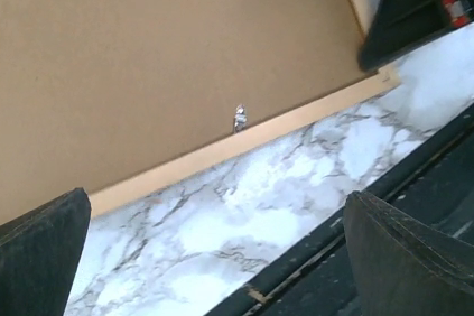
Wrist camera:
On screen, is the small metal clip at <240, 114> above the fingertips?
Yes.
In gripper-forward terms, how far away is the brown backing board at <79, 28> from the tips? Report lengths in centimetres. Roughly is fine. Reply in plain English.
The along-axis distance from the fingertips to the brown backing board works out to 18 cm.
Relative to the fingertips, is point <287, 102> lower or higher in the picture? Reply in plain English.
Point <287, 102> is higher in the picture.
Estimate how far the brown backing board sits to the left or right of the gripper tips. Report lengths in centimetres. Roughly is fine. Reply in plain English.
Lining my fingers up with the brown backing board takes a sideways move of 10 cm left.
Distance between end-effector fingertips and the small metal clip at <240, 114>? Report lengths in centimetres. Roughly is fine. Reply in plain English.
Measured from the fingertips, the small metal clip at <240, 114> is 19 cm away.
